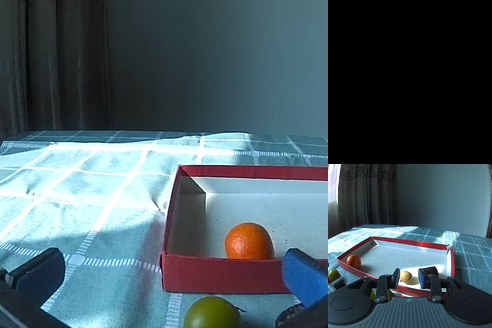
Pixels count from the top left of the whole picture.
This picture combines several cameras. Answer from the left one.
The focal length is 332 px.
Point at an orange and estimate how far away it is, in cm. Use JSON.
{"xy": [249, 241], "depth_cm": 22.5}
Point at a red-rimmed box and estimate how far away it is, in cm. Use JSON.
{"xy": [228, 271], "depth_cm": 21.8}
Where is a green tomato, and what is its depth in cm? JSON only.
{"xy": [211, 318], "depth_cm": 17.2}
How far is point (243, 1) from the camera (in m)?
1.100
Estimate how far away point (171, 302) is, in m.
0.223
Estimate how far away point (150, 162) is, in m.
0.505
